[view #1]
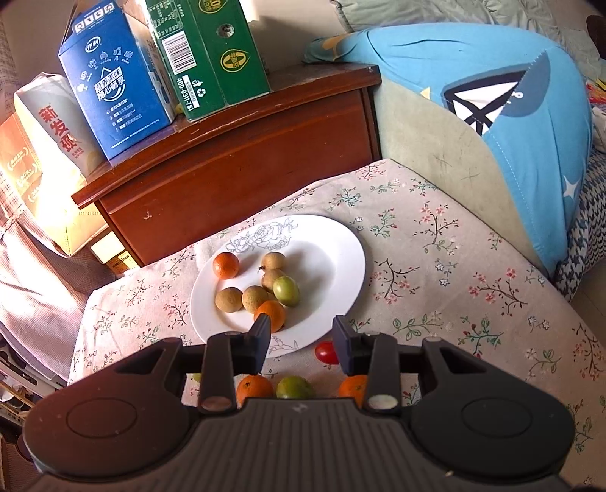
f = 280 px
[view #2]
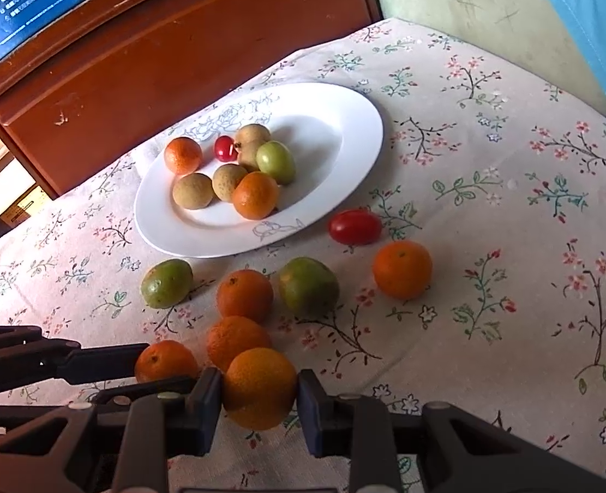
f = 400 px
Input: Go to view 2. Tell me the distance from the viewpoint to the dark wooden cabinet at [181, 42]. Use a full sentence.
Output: Measured from the camera, the dark wooden cabinet at [181, 42] is 37.0 cm away.
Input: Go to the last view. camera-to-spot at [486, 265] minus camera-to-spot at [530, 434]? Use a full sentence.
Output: The distance from the camera to the spot at [486, 265] minus the distance to the spot at [530, 434] comes out to 5.8 cm.
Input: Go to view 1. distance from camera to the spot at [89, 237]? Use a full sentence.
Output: The camera depth at the spot at [89, 237] is 44.4 cm.
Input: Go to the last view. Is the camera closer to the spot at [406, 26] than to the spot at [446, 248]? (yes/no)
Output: No
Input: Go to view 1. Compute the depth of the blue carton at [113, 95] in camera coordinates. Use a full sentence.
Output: The blue carton at [113, 95] appears at a camera distance of 32.9 cm.
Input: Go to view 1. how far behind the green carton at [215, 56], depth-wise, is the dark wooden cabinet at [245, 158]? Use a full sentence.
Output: Depth-wise, the dark wooden cabinet at [245, 158] exceeds the green carton at [215, 56] by 11.6 cm.
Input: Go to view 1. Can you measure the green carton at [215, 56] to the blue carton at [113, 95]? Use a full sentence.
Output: The distance separating the green carton at [215, 56] and the blue carton at [113, 95] is roughly 21.0 cm.
